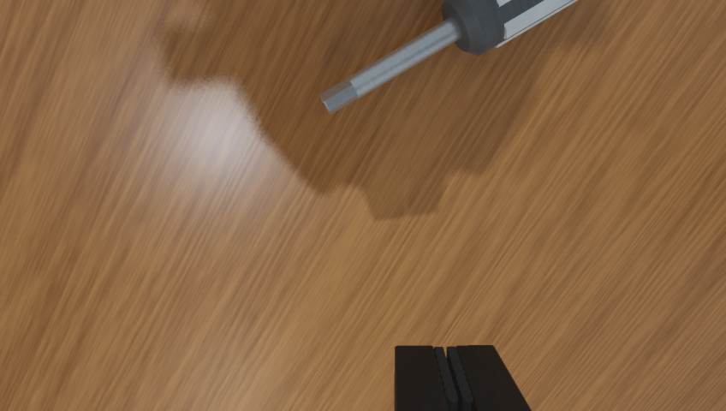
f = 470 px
Operator: How far from the camera would you say the screwdriver located at 459,26 is, in centimeters?
Robot: 14cm.
Operator: Quick one: depth of the spot at 271,390, in centimeters?
Robot: 19cm.
Operator: Which object, the spot at 657,0 or the spot at 661,252, has more distance to the camera?
Robot: The spot at 661,252.
Operator: Out of the spot at 70,348 and the spot at 38,41, which is closer in?
Robot: The spot at 38,41.
Operator: what is distance between the spot at 474,253 and the screwdriver located at 459,26
Use centimeters.
Robot: 9cm.
Operator: How far back from the lens is the spot at 590,100, in centimeters?
Robot: 18cm.
